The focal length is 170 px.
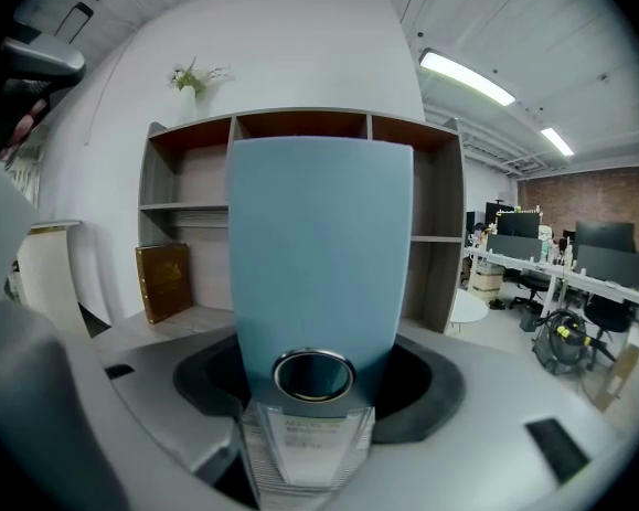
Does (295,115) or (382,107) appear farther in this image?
(382,107)

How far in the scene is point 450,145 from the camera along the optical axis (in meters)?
0.320

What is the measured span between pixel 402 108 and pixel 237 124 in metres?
0.503

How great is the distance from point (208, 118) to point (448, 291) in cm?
75.7

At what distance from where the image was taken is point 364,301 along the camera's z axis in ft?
0.239

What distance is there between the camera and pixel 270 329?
0.075 metres

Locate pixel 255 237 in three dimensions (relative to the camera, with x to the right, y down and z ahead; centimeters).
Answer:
(-2.7, -0.7, 6.7)

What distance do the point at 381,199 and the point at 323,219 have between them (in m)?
0.026

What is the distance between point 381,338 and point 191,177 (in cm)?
64.0

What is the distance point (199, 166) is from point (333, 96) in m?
0.485

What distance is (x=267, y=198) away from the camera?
0.210 ft

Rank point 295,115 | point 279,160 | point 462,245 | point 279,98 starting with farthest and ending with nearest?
point 279,98 → point 462,245 → point 295,115 → point 279,160

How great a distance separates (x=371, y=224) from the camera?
0.067 m

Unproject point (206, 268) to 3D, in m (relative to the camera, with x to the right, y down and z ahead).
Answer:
(-0.367, 0.048, 0.482)

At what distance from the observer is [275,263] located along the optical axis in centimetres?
6.9

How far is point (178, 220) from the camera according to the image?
0.439m

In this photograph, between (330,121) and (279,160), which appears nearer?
(279,160)

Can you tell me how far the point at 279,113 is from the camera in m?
0.288

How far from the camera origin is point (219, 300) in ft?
1.649

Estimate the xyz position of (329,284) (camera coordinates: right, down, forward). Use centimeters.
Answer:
(0.4, 1.2, 7.1)

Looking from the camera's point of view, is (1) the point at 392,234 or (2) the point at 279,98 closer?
(1) the point at 392,234

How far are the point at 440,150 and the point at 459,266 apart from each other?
0.329m

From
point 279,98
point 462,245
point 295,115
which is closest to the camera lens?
point 295,115
